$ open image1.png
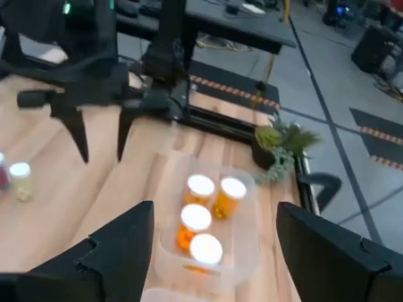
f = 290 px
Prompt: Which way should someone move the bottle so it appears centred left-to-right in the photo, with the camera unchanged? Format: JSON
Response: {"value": "right"}

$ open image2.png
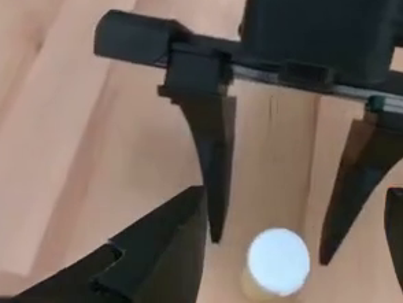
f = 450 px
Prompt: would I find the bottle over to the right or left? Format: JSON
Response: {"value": "right"}

